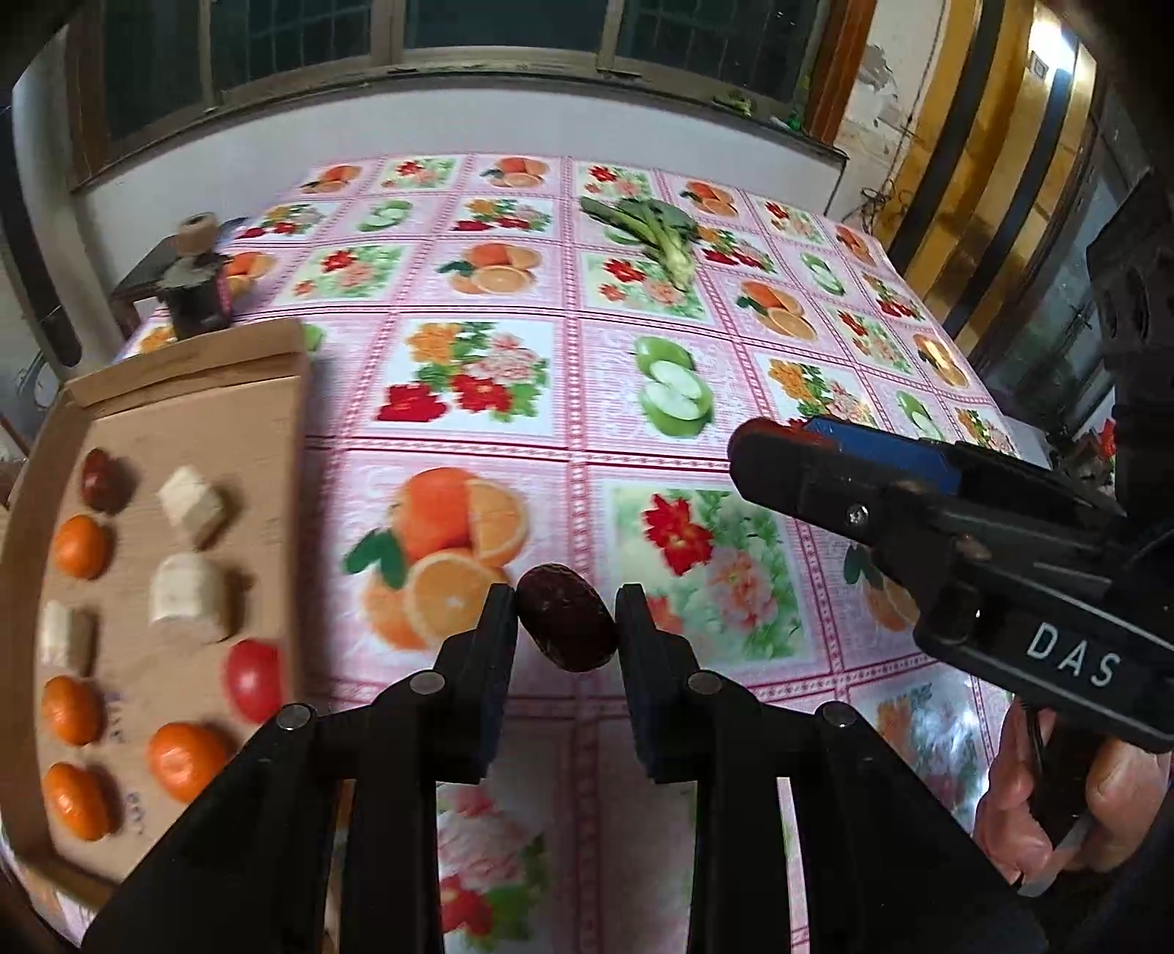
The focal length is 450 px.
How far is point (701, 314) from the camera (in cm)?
32.3
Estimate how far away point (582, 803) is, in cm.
13.6
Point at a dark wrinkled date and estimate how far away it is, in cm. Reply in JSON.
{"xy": [564, 614], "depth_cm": 11.1}
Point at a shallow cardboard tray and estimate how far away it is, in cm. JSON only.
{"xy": [210, 402], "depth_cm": 21.2}
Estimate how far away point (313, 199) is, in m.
0.403
